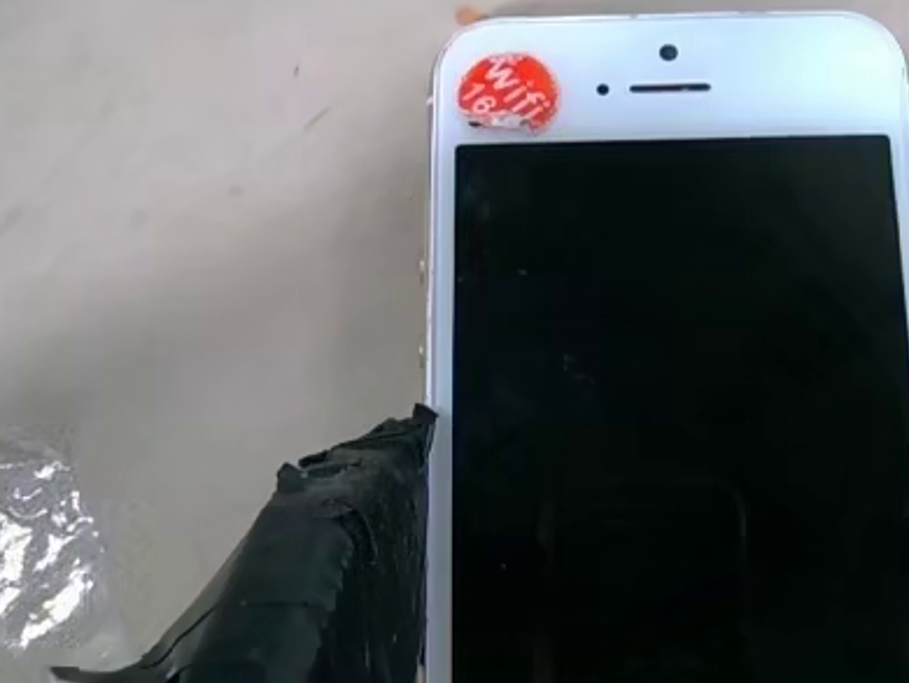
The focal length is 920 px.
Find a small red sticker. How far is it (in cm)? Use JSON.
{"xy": [511, 89], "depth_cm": 11.1}
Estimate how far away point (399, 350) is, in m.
0.11
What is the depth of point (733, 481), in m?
0.10
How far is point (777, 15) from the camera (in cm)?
11.6
